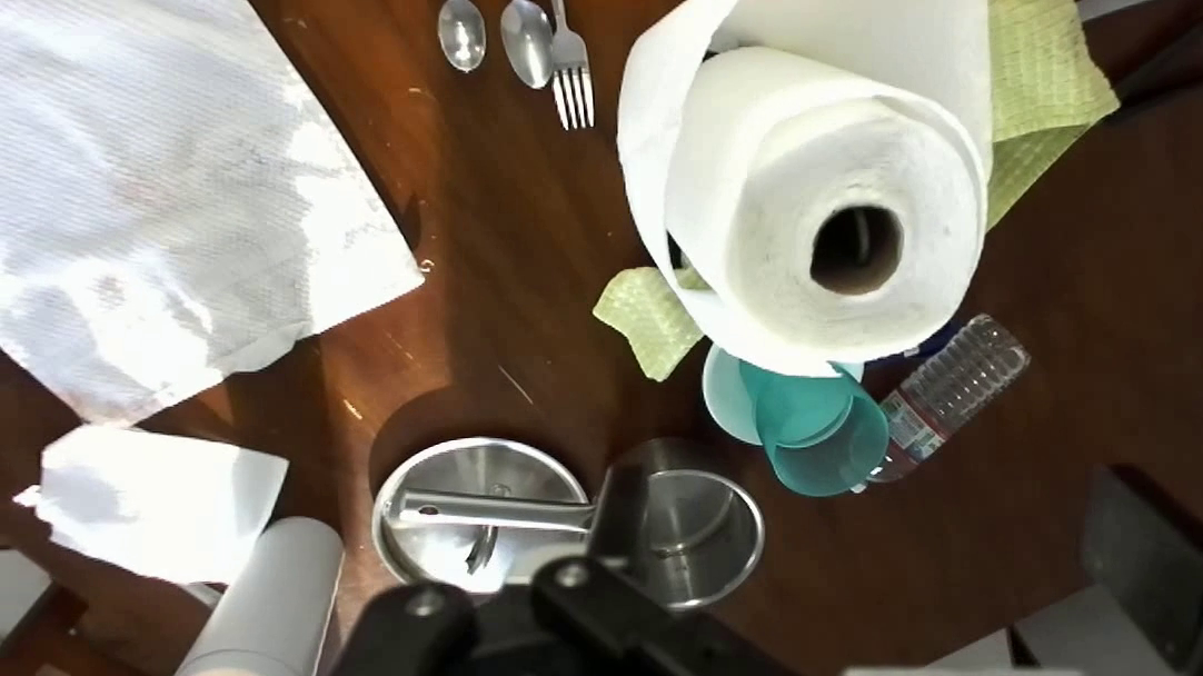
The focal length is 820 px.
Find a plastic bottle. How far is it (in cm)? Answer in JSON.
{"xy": [945, 395], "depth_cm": 71.3}
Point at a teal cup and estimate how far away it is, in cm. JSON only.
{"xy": [822, 444], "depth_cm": 61.7}
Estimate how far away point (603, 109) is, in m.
0.582
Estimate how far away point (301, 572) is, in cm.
65.7
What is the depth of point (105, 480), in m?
0.637
